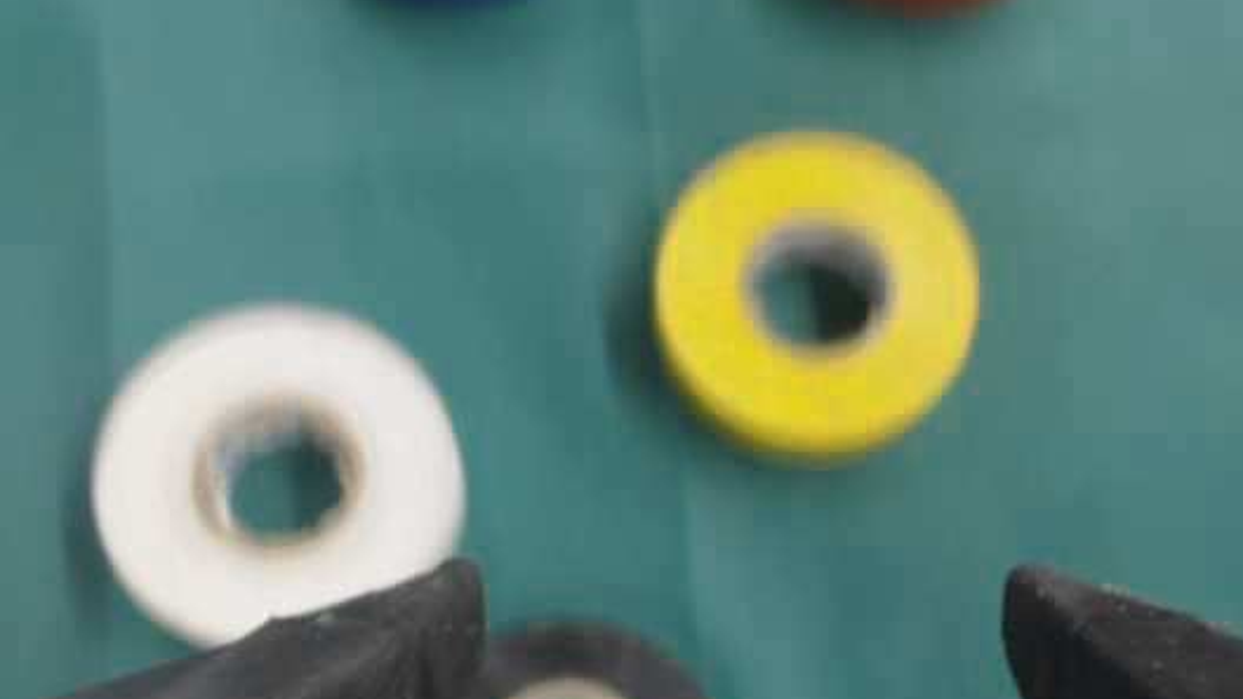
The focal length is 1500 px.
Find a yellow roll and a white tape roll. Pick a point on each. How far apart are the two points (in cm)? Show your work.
Yellow roll: at (839, 198), depth: about 34.6 cm
White tape roll: at (253, 375), depth: about 32.5 cm
Difference in the image plane: about 13.6 cm
Depth difference = 34.6 - 32.5 = 2.1 cm
Straight-line distance = sqrt(difference in the image plane^2 + depth difference^2) = sqrt(13.6^2 + 2.1^2) = 13.8 cm
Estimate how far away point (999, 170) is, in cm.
37.3
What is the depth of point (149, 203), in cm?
35.1
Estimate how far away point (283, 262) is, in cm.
35.1
